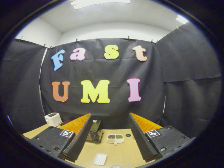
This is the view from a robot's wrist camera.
By my estimate, point (x=54, y=121) is 0.572 m from the camera.
The distance from the camera to point (x=154, y=101) is 0.816 m.
The z-distance from the camera to point (x=157, y=77) is 0.852 m.
In camera coordinates, point (x=74, y=51) has a depth of 0.906 m.
The segment joining point (x=161, y=81) and point (x=91, y=30) has a length of 1.515 m.
